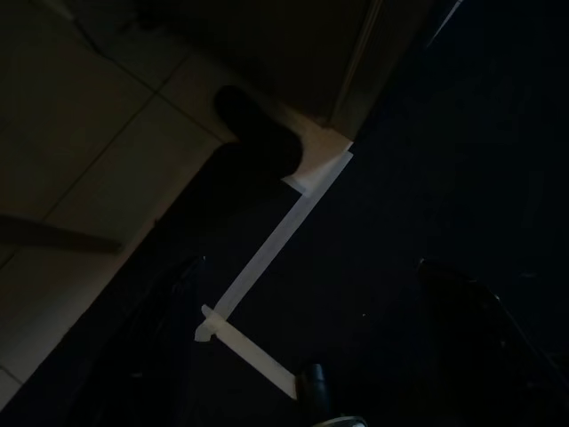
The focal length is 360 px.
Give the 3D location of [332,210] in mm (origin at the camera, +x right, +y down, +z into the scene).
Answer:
(70, -4, 578)

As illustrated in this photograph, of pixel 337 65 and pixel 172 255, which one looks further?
pixel 172 255

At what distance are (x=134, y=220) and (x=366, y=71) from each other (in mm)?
401

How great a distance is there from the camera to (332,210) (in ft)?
1.90

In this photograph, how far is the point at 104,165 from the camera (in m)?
0.58

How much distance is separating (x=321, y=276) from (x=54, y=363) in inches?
15.91

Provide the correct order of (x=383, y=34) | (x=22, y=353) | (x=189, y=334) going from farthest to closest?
(x=22, y=353), (x=383, y=34), (x=189, y=334)

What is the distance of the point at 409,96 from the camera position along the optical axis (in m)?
0.62

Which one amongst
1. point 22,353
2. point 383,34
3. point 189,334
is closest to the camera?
point 189,334

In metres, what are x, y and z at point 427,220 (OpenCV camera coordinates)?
(0.220, 0.012, 0.575)

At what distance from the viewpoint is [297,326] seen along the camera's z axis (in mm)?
536

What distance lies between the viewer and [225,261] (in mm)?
556

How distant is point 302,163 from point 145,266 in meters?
0.29

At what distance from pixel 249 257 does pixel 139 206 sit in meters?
0.19

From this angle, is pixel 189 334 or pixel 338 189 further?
pixel 338 189

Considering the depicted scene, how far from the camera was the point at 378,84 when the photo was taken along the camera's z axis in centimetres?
40.3

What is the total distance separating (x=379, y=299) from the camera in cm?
54.8

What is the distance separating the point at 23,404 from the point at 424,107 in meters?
0.76

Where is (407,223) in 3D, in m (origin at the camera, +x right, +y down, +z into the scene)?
(0.189, 0.017, 0.574)

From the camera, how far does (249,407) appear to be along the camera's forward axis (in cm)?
50.6

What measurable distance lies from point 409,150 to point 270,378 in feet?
1.36

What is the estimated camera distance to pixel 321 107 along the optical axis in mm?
540
